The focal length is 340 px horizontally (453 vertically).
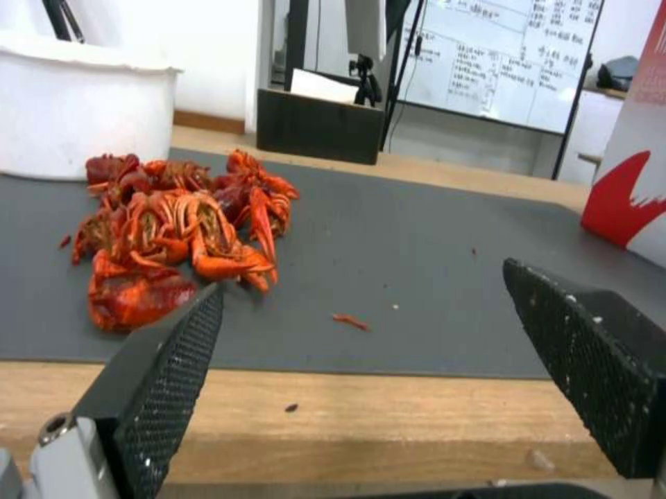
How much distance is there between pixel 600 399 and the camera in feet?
0.252

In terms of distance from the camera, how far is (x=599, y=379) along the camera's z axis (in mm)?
77

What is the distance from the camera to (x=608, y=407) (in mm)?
75

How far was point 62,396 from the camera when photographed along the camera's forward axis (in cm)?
14.4

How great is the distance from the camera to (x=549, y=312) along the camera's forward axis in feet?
0.307

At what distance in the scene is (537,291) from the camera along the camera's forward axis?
0.099m

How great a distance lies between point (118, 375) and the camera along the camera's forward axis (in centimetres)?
7.9

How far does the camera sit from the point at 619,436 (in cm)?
7.3

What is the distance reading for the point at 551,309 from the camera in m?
0.093
